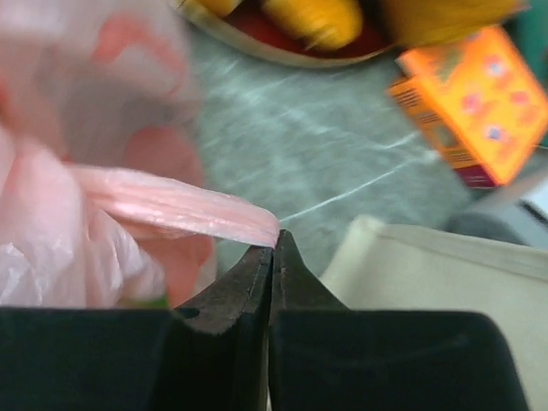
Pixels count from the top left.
<question>I'd like the distance from the camera to point (445, 307).</question>
<answer>Approximately 0.222 m</answer>
<question>What's the camera depth reading for point (432, 136)?</question>
<answer>Approximately 0.355 m</answer>
<question>I'd like the distance from the camera to point (217, 313).</question>
<answer>Approximately 0.076 m</answer>
<question>What distance separates point (250, 110) from the camera?</question>
<answer>Approximately 0.308 m</answer>
